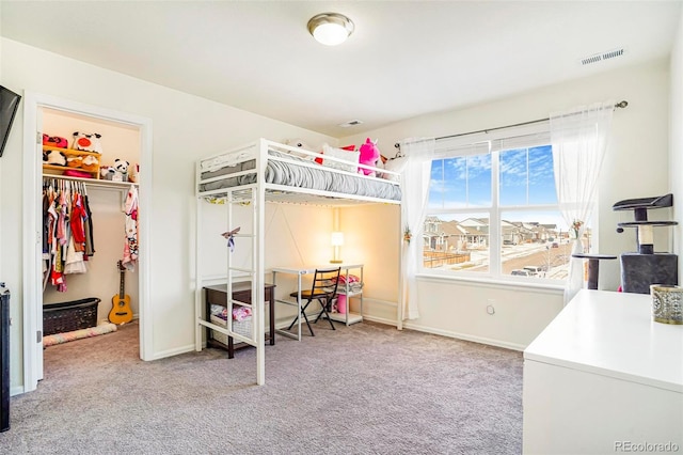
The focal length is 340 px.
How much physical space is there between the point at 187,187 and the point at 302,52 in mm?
1682

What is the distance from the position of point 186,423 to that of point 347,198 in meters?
2.17

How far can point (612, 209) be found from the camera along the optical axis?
9.45 feet

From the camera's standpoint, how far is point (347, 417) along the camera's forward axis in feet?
7.00

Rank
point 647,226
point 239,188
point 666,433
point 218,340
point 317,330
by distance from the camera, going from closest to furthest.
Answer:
point 666,433 → point 647,226 → point 239,188 → point 218,340 → point 317,330

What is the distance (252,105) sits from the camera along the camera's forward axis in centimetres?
361

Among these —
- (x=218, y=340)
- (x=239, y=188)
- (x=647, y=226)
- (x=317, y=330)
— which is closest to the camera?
(x=647, y=226)

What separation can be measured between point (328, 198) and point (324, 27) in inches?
63.9

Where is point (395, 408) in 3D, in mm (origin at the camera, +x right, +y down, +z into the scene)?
(349, 1173, 2234)

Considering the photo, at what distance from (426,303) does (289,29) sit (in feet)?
10.1

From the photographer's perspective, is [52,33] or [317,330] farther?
[317,330]

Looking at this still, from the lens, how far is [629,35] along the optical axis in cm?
233

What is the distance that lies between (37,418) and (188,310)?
1.33 meters

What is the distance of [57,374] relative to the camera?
273 cm

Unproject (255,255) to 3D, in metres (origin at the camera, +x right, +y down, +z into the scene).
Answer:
(-0.67, 0.22, 2.70)

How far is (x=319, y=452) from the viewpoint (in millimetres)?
1788

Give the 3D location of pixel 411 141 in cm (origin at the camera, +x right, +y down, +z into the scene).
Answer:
(82, -101, 405)

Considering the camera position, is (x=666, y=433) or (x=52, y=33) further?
(x=52, y=33)

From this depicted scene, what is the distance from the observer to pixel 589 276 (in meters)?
2.51

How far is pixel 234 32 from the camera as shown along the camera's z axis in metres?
2.28

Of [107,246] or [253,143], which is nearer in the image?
[253,143]

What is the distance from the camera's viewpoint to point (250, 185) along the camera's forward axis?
104 inches

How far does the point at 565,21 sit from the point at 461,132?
63.2 inches
